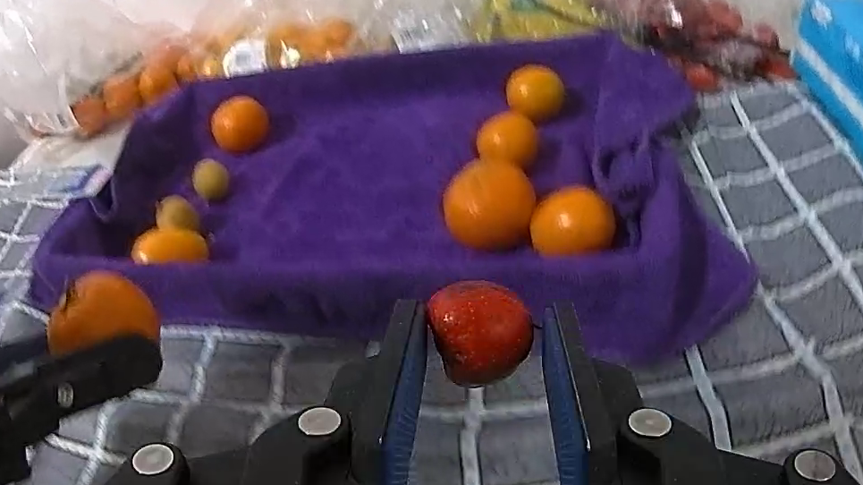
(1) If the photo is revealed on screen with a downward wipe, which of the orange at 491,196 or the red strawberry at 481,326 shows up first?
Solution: the orange
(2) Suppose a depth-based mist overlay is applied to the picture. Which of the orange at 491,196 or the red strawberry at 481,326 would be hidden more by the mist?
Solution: the orange
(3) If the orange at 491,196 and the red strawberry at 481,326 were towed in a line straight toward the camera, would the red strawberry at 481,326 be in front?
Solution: yes
